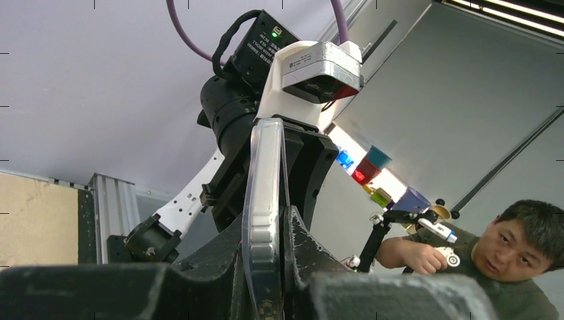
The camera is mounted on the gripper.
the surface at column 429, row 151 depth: 2522 mm
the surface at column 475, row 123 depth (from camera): 2379 mm
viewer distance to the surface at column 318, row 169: 211 mm
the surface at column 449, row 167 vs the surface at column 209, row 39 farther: the surface at column 449, row 167
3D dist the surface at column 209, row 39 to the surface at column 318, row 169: 534 mm
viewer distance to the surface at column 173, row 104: 681 mm
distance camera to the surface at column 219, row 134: 256 mm
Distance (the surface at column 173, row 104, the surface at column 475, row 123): 2528 mm
